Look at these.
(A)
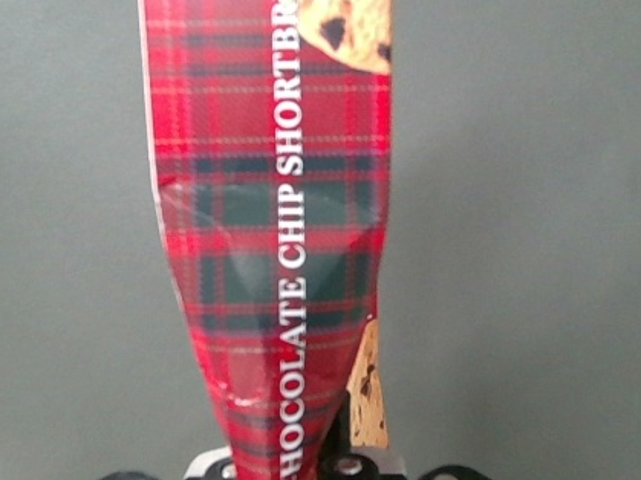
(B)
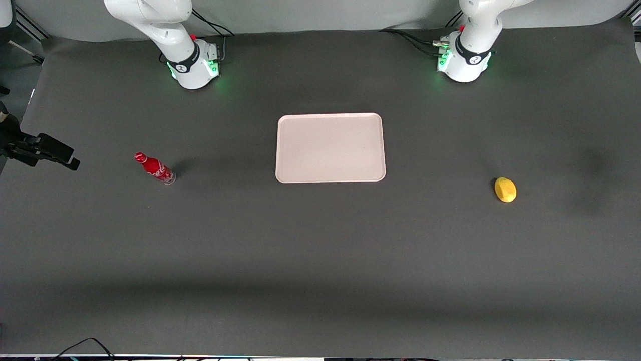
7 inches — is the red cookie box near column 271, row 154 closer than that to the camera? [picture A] yes
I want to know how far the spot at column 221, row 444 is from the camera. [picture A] approx. 15.5 inches
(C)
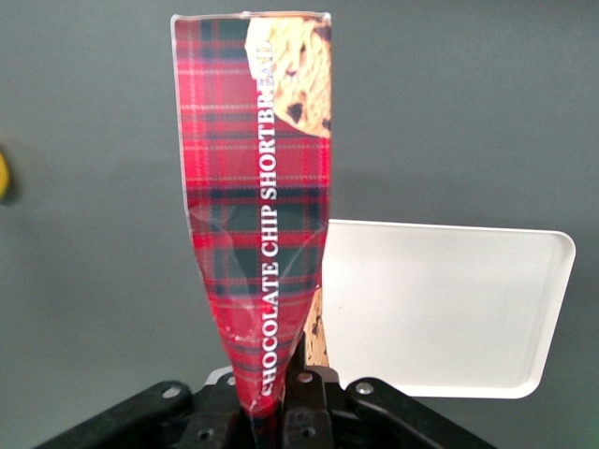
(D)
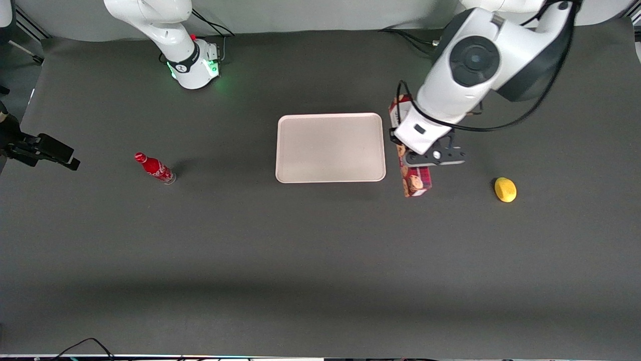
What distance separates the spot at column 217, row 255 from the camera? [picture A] approx. 3.9 inches
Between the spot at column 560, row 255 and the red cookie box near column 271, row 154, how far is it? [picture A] approx. 12.4 inches
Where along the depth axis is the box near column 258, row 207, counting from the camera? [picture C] approx. 3.9 inches
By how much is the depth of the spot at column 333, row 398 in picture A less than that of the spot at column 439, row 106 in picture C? 13.3 inches
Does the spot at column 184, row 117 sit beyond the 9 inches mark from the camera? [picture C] no
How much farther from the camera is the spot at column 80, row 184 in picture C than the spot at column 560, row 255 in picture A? 3.6 inches
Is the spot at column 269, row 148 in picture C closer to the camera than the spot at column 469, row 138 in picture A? yes
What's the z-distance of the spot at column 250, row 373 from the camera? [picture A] approx. 4.0 inches
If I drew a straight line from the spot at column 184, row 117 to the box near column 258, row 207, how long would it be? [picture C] approx. 1.2 inches
